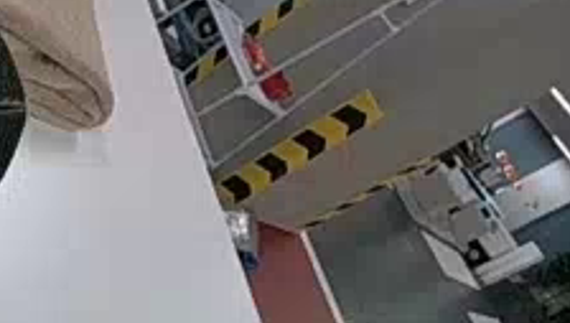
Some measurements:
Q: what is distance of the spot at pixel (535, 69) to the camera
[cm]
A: 241 centimeters
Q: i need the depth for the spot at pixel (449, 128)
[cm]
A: 259 centimeters
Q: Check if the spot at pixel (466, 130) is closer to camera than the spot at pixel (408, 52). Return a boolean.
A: False
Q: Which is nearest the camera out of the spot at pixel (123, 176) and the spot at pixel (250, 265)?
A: The spot at pixel (123, 176)
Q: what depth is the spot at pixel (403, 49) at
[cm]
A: 216 centimeters
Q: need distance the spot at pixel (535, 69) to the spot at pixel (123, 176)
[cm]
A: 235 centimeters
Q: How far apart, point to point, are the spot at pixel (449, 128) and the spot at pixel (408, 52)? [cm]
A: 58 centimeters
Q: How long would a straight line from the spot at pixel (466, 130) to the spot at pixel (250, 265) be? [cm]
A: 121 centimeters
